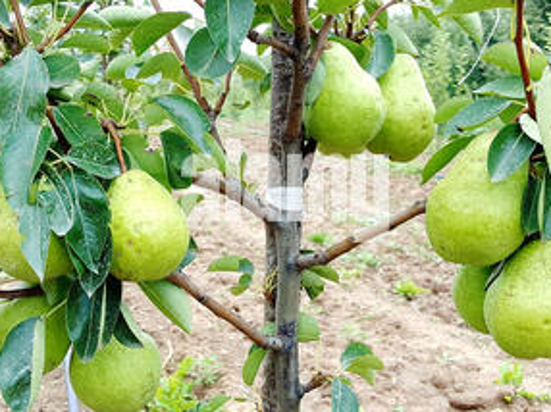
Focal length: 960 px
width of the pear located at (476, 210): 7.1 centimetres
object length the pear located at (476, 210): 10.0 centimetres
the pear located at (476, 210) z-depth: 71.8 centimetres
